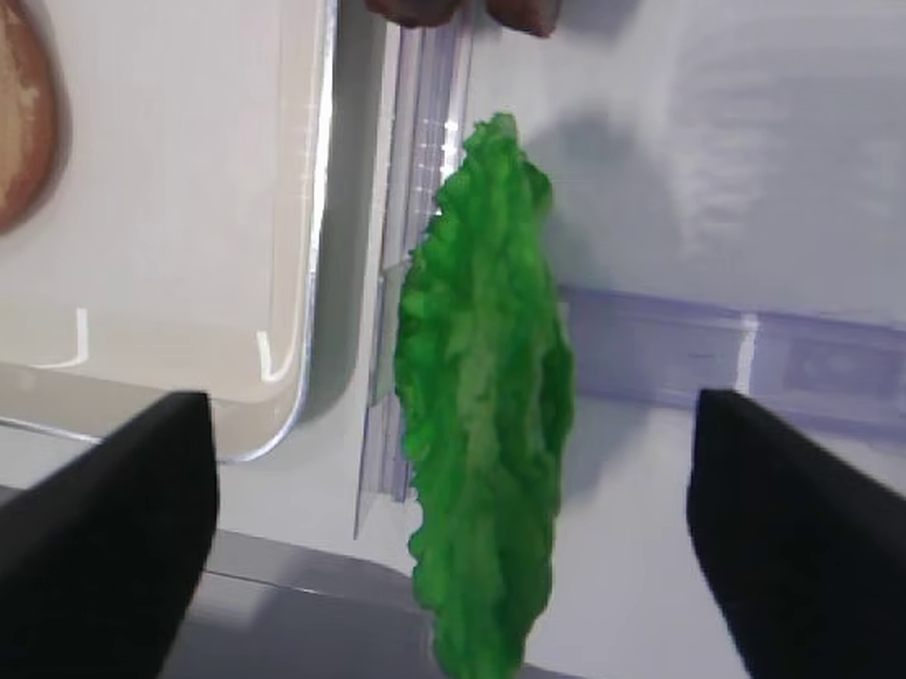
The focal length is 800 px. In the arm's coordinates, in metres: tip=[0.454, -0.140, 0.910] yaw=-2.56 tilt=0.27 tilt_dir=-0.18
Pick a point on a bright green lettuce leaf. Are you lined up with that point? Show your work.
Bright green lettuce leaf: at (485, 364)
Spot straight below the gripper: (484, 377)
Error right in the picture: about 0.000 m
Error up in the picture: about 0.002 m
Picture right, in the arm's axes = (cos(yaw), sin(yaw)) = (cos(-2.56), sin(-2.56)) = (-0.836, -0.549)
Picture up, in the arm's axes = (-sin(yaw), cos(yaw)) = (0.549, -0.836)
Move = error right * picture right + error up * picture up = 0.000 * (-0.836, -0.549) + 0.002 * (0.549, -0.836) = (0.001, -0.002) m
Target = tip + move = (0.454, -0.140) + (0.001, -0.002) = (0.455, -0.142) m
Length of the move = sqrt(0.001^2 + (-0.002)^2) = 0.002 m
Lined up (within 0.02 m)? 0.002 < 0.02, so yes
